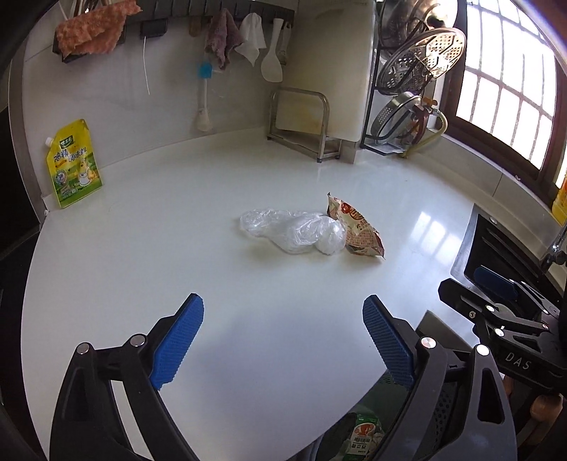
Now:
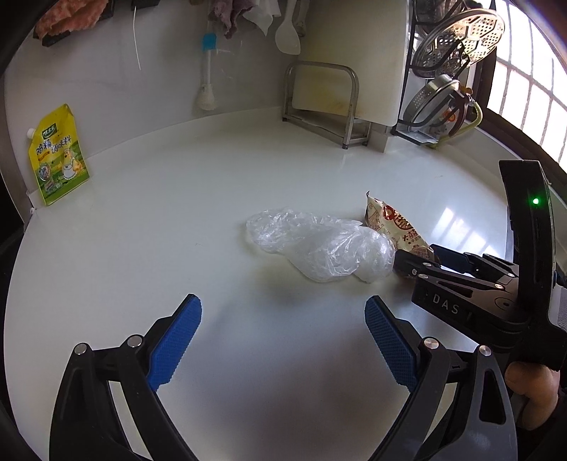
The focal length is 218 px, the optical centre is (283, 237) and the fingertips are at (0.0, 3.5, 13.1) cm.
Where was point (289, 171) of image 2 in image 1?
[272, 181]
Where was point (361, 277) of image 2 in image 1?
[321, 249]
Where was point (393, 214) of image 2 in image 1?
[349, 208]
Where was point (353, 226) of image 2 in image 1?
[314, 215]
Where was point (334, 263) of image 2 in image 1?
[300, 237]
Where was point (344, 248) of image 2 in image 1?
[307, 227]
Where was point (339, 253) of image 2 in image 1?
[303, 230]
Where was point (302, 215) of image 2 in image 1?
[280, 212]
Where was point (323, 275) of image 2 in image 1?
[293, 245]
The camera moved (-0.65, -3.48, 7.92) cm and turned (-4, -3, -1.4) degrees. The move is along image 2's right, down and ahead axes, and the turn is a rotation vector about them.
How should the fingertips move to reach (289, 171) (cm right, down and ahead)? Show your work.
Same point in image 1: (272, 181)
Lens distortion: small
With the camera's turn undone = (272, 181) rotated by (4, 3, 1.4) degrees = (285, 164)
Shift in y = 164 − 171 = -7 px, too small to triangulate
Depth by eye ≈ 31.2 cm
Right of the camera ≈ 0.9 cm
Down from the camera ≈ -9.7 cm
Offset = (right, down, depth) − fingertips = (0.9, -9.7, 31.2) − (0.0, 3.5, 13.1) = (0.9, -13.2, 18.1) cm
If I closed now, would that point be between the fingertips? no
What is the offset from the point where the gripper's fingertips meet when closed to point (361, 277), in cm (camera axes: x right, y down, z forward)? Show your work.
Same point in image 1: (321, 249)
Lens distortion: small
With the camera's turn undone = (321, 249) rotated by (4, 3, 1.4) degrees = (333, 235)
Shift in y = 235 − 277 = -42 px
Pixels from centre = 235 − 237 = -2 px
Depth = (focal length × move down − pixels from centre × move ahead) ÷ shift = (218 × (-3.48) − (-2) × 7.92) ÷ (-42) = (-758.64 − (-15.84)) ÷ (-42) = -742.8 ÷ (-42) = 17.7 cm
Right of the camera ≈ 6.7 cm
Down from the camera ≈ 3.4 cm
Offset = (right, down, depth) − fingertips = (6.7, 3.4, 17.7) − (0.0, 3.5, 13.1) = (6.7, -0.1, 4.6) cm
If I closed now, would that point be between the fingertips? no
